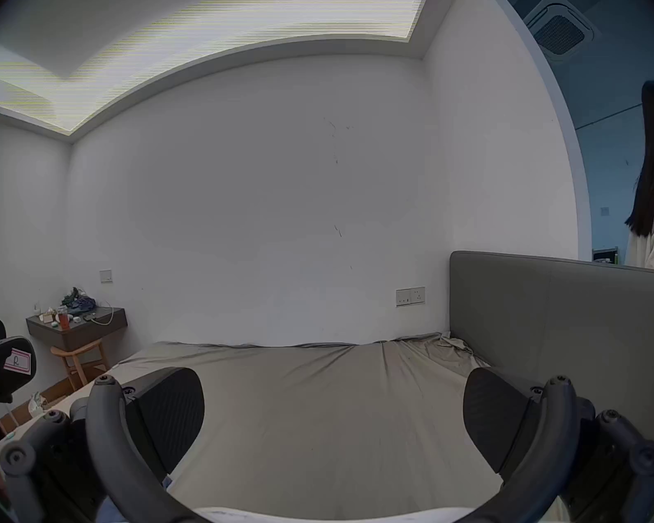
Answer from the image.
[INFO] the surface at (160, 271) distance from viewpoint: 1.29 m
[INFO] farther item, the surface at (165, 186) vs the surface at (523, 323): the surface at (165, 186)
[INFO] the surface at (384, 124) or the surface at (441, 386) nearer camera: the surface at (441, 386)
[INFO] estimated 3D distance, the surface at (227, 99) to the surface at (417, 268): 1.60 m
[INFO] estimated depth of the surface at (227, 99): 1.19 m
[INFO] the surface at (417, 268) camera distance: 1.28 m
